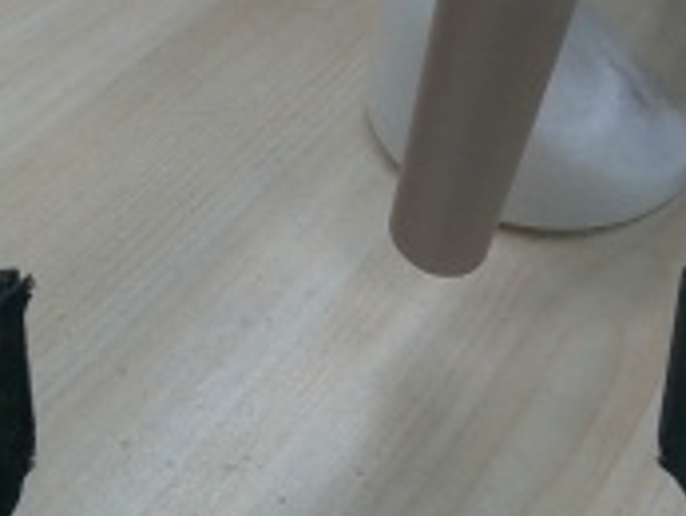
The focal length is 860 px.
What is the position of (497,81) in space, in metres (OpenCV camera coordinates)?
(0.022, -0.025, 0.123)

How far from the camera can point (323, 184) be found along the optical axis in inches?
7.80

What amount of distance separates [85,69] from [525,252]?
118mm

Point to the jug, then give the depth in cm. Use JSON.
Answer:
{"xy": [592, 77], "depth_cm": 15.8}

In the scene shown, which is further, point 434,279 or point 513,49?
point 434,279

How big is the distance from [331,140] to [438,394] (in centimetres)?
7.0

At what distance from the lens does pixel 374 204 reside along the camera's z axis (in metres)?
0.195

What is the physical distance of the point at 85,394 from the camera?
16.0cm

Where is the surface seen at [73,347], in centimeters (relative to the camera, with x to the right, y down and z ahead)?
(-5.3, 1.8, 16.6)

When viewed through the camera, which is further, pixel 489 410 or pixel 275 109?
pixel 275 109

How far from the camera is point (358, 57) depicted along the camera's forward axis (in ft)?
0.743

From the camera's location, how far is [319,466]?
0.156 metres

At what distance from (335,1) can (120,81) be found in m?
0.065

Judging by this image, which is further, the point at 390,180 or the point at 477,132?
the point at 390,180

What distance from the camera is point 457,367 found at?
17.1 centimetres

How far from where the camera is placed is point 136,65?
21.8 cm

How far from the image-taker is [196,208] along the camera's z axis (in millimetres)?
191

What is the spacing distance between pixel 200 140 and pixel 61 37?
5.4cm
